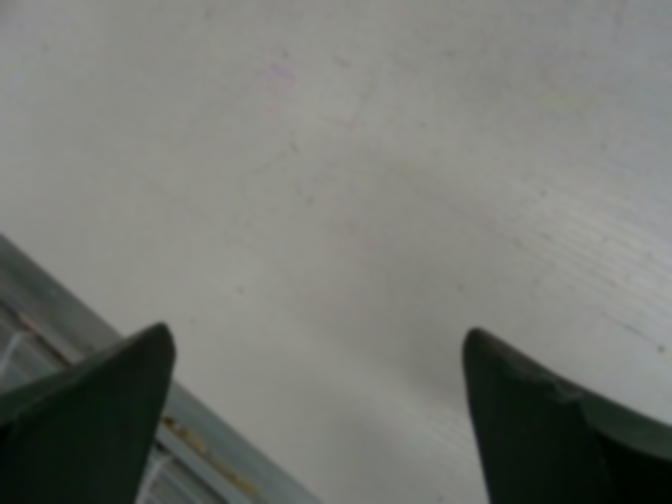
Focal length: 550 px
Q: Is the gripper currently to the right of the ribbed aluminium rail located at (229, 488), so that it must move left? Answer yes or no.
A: Yes.
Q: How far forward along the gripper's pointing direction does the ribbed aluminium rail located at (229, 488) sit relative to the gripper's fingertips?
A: 0.022 meters.
